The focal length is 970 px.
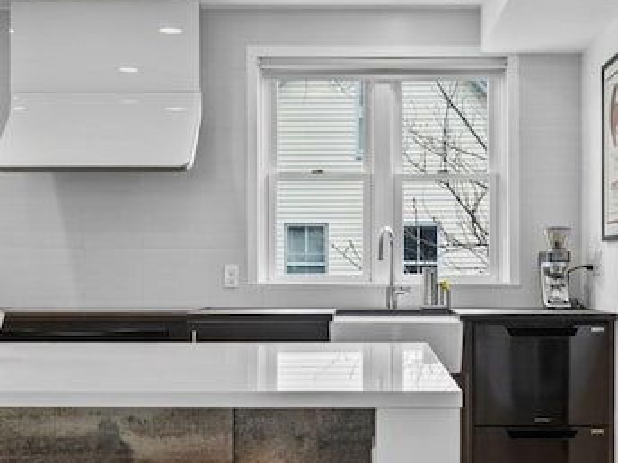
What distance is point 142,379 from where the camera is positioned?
85.4 inches

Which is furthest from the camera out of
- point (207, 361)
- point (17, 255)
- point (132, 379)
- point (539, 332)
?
point (17, 255)

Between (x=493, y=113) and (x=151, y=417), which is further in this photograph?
(x=493, y=113)

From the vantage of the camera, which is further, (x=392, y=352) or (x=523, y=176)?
(x=523, y=176)

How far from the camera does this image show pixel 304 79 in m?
5.23

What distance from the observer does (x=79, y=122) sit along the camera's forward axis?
4811mm

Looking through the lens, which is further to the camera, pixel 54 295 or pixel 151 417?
pixel 54 295

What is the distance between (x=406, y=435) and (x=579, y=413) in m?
2.61

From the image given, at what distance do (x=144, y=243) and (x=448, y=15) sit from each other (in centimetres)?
198

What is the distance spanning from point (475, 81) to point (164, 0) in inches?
65.4

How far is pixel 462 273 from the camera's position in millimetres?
5151

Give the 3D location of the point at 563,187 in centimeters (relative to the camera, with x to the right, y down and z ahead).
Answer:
(134, -23, 504)

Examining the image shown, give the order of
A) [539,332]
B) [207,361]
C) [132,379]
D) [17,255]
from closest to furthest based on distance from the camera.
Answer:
[132,379] < [207,361] < [539,332] < [17,255]

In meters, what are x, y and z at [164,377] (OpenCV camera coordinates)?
(-0.33, 0.33, 2.20)

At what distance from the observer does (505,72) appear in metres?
5.11

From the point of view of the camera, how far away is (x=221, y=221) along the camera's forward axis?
512 centimetres

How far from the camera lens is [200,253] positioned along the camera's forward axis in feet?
16.8

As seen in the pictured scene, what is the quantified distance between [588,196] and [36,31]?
287cm

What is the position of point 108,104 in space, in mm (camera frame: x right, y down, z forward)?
(-971, -613, 4838)

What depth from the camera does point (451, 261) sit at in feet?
17.0

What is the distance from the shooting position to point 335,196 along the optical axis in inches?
206

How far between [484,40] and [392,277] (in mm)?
1284

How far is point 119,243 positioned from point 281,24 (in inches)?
55.9
